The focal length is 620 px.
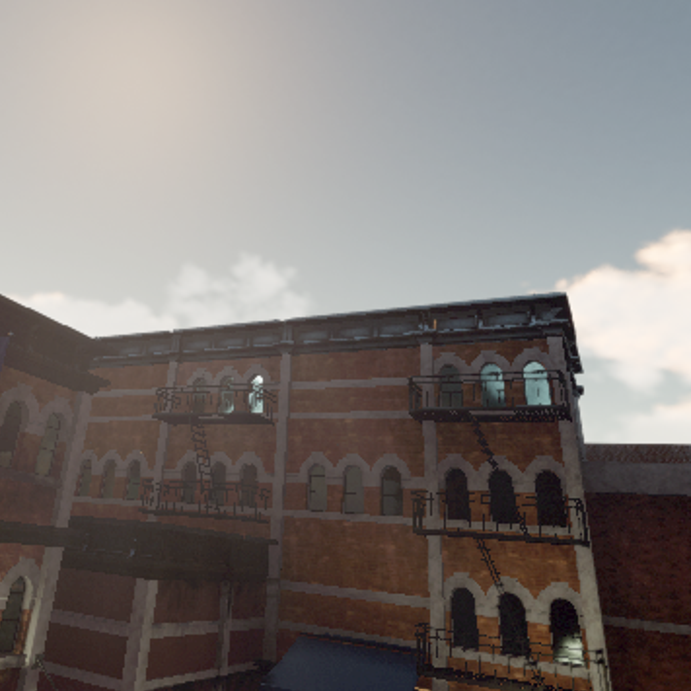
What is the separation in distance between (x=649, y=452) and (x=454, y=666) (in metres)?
10.2

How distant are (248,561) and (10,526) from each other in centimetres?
695

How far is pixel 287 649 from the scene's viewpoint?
16.2 metres

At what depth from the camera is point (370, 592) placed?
52.2 feet

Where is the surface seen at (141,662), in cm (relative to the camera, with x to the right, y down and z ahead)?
(-382, 570, 1189)

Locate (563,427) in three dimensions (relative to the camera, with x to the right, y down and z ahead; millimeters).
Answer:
(4657, 1662, 15402)

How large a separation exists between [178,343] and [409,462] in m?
8.17

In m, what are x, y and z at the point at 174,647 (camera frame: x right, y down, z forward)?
(-3.53, 5.93, 13.12)

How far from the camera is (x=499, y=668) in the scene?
1469cm

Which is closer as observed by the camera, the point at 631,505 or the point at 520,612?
the point at 520,612

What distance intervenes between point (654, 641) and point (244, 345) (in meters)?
11.9

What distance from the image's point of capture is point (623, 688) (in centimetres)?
1613

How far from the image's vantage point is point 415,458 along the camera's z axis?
647 inches

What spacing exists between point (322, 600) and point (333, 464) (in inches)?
123

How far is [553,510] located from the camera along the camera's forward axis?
603 inches

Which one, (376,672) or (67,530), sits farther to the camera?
(376,672)

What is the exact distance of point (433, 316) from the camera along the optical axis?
17.3 meters

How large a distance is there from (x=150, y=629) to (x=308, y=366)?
8028mm

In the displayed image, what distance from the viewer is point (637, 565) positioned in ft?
54.6

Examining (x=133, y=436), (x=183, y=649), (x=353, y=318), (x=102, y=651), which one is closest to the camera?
(x=102, y=651)

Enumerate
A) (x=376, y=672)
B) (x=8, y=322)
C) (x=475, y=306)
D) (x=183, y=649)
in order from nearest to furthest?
(x=8, y=322) → (x=183, y=649) → (x=376, y=672) → (x=475, y=306)

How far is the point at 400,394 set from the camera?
17.0 meters

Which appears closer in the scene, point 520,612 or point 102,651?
point 102,651
